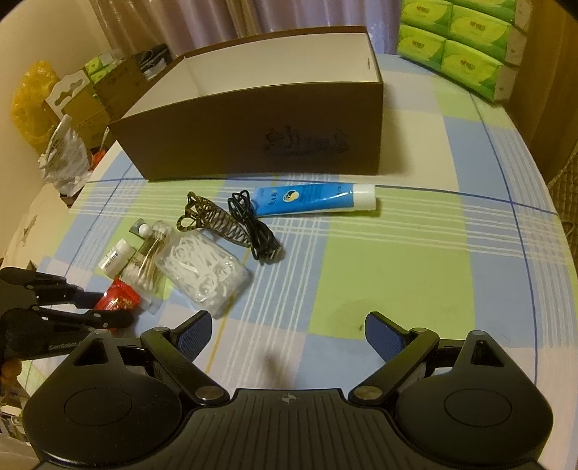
Between the surface at (316,244) and the surface at (91,182), what's closest to the camera? Reply in plain English.
=> Out of the surface at (316,244) and the surface at (91,182), closest to the camera is the surface at (316,244).
Which is closer to where the photo was taken from, the brown box at (253,141) or the surface at (233,287)? Reply in plain English.
=> For the brown box at (253,141) versus the surface at (233,287), closer to the camera is the surface at (233,287).
Give me the range from the camera to the surface at (501,209). Answer in cm. Reply in plain English.
=> By my estimate, the surface at (501,209) is 24.1 centimeters from the camera.
Which is further off, the surface at (456,200) or the surface at (341,33)? Reply in plain English.
=> Of the two, the surface at (456,200) and the surface at (341,33), the farther is the surface at (341,33).
How far from the camera would you say the surface at (458,67) is in cm? Reply in plain English.
=> From the lens, the surface at (458,67) is about 34.9 centimeters away.
The surface at (233,287) from the brown box at (253,141), distance in cm? Reply in plain English.
=> Measured in 3D, the distance from the surface at (233,287) to the brown box at (253,141) is 16.1 centimeters.
Length of the straight line joining the surface at (456,200) and the surface at (316,244) in cm? Reply in plain English.
=> The vector from the surface at (456,200) to the surface at (316,244) has a length of 16.9 centimeters.
